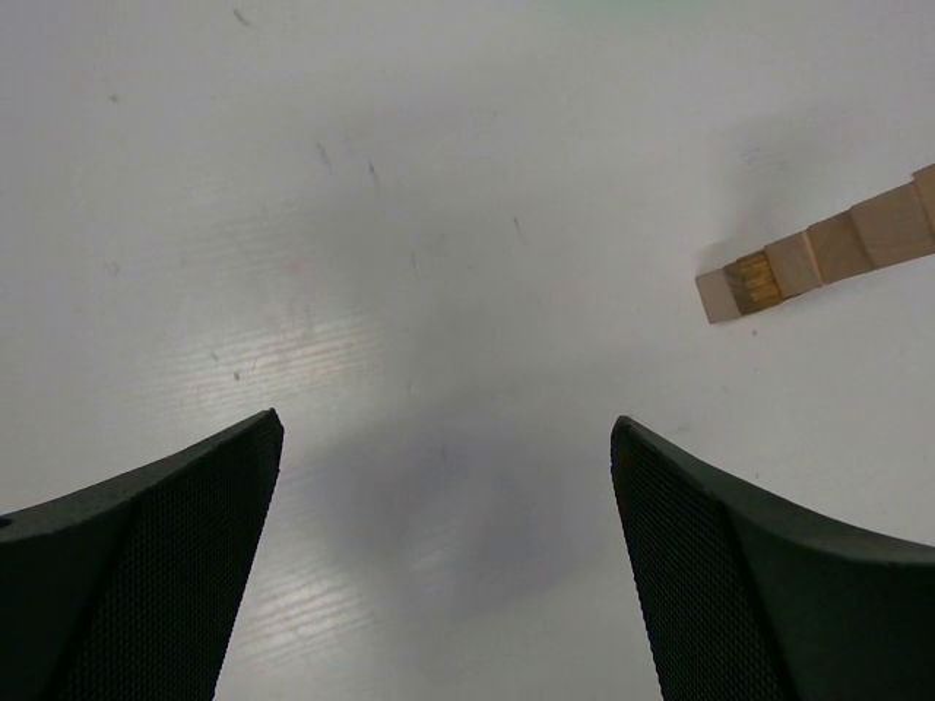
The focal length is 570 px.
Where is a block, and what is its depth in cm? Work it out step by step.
Pixel: (894, 227)
Edge pixels: (882, 195), (906, 260)
Size in the image = sqrt((906 - 882)^2 + (260 - 195)^2) = 69 px
True size: about 2.9 cm
Depth = focal length * true size / size in the image = 570 * 2.9 / 69 = 24.0 cm
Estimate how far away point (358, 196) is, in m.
0.32
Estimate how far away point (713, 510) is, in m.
0.09
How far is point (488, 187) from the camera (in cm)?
32.8
